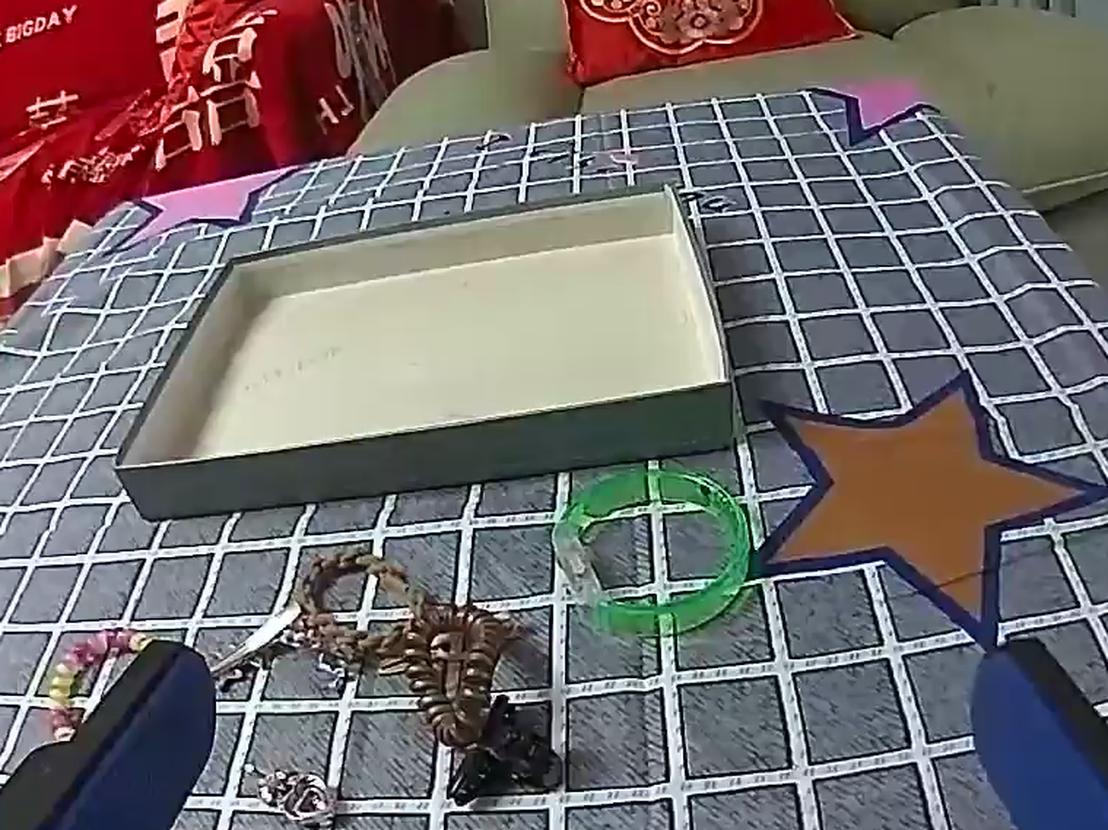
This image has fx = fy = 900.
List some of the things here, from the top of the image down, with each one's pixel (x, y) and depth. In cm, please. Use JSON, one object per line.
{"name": "green bracelet", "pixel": [593, 505], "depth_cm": 37.3}
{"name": "silver ring", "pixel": [302, 798], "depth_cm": 27.6}

